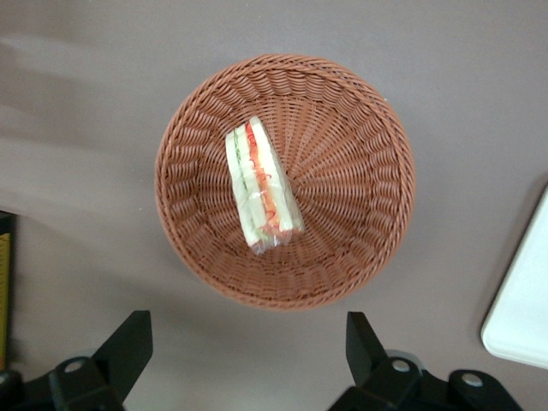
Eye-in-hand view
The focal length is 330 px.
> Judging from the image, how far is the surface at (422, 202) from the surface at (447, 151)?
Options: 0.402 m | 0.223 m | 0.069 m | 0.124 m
0.069 m
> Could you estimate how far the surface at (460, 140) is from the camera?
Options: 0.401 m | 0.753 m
0.401 m
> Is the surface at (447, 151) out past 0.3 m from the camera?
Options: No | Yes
Yes
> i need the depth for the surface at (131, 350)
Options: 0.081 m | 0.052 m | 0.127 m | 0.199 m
0.127 m
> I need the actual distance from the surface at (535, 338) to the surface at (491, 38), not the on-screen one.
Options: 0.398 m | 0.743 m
0.398 m
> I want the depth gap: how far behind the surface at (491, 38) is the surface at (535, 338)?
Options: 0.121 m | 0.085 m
0.085 m
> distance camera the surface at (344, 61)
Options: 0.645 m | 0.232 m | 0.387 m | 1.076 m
0.387 m
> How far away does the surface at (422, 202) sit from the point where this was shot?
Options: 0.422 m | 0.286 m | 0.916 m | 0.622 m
0.422 m
